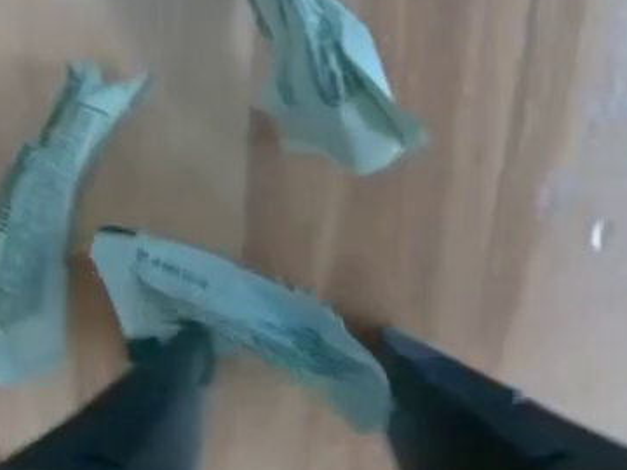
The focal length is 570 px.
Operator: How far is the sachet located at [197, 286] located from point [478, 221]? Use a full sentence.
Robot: Measured in 3D, the distance from the sachet located at [197, 286] to point [478, 221] is 49 mm.
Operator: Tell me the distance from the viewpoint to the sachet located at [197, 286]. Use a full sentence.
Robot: From the viewpoint of this photo, the sachet located at [197, 286] is 91 mm away.
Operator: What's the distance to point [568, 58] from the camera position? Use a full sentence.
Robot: The range from the camera to point [568, 58] is 95 mm.
